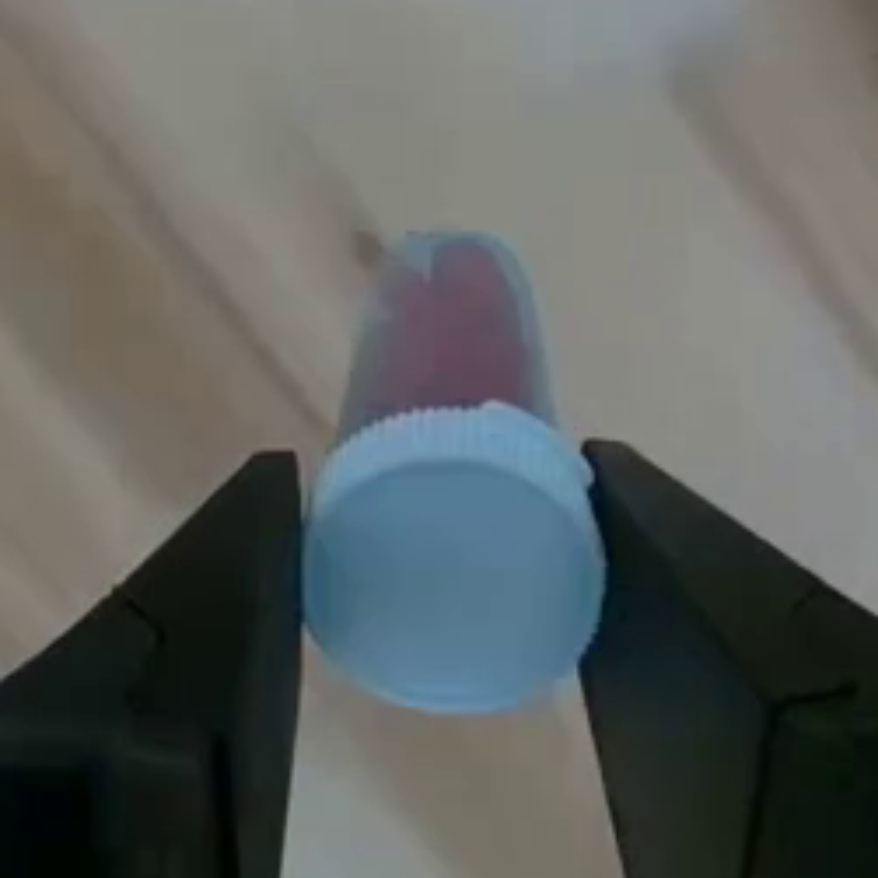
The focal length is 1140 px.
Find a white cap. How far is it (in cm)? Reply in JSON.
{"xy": [452, 557], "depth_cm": 8.8}
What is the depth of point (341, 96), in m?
0.179
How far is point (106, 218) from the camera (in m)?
0.186
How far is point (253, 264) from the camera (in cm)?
18.7
